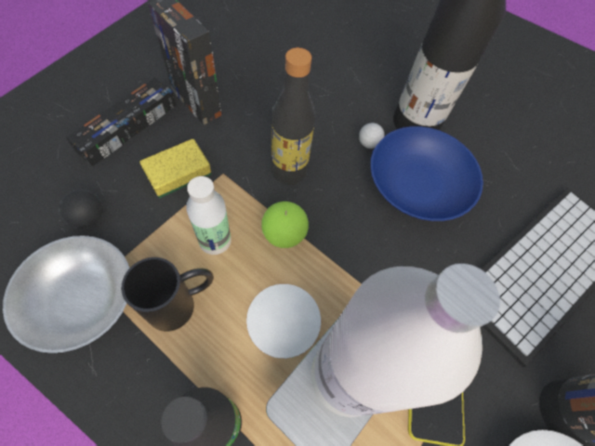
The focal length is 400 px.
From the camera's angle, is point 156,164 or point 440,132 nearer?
point 156,164

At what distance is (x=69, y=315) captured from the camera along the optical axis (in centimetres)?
53.8

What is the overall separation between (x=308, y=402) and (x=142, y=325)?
0.248 metres

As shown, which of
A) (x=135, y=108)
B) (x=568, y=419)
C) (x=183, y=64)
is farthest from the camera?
(x=135, y=108)

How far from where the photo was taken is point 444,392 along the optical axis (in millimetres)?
233

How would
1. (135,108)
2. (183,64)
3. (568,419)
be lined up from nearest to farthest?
1. (568,419)
2. (183,64)
3. (135,108)

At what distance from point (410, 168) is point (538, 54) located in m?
0.448

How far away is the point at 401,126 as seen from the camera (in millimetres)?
720

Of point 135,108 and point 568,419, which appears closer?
point 568,419

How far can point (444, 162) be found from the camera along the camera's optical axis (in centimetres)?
69.1

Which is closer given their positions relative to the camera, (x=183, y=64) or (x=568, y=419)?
(x=568, y=419)

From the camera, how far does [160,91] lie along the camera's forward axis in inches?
27.08

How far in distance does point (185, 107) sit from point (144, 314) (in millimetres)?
409

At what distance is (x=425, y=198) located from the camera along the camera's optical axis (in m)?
0.664

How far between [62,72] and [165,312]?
1.798 ft

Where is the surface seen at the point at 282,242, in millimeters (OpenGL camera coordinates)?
(-22, -27, -567)

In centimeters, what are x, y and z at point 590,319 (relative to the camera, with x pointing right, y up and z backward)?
(43.2, -14.2, -59.1)

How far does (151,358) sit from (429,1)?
92.8cm

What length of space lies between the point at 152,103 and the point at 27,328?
1.265 feet

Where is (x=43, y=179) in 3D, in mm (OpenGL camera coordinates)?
(-403, 68, -637)

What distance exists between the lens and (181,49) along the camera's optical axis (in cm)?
58.6

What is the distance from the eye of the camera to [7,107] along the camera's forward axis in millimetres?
697

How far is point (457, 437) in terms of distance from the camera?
1.635 ft
